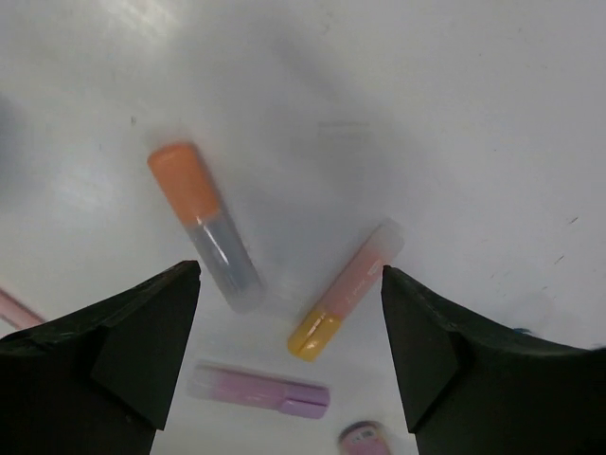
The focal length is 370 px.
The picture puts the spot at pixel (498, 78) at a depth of 23.4 centimeters.
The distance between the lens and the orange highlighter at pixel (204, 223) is 21.2 centimeters.
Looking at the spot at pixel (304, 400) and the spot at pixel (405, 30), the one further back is the spot at pixel (304, 400).
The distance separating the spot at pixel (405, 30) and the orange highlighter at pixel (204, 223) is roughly 15.8 centimeters.
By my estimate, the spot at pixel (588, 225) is 31.2 centimeters from the camera.
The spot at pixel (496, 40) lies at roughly 22.4 centimeters from the camera.
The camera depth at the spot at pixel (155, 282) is 11.9 centimeters.
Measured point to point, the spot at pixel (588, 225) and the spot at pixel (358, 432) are 27.2 centimeters apart.
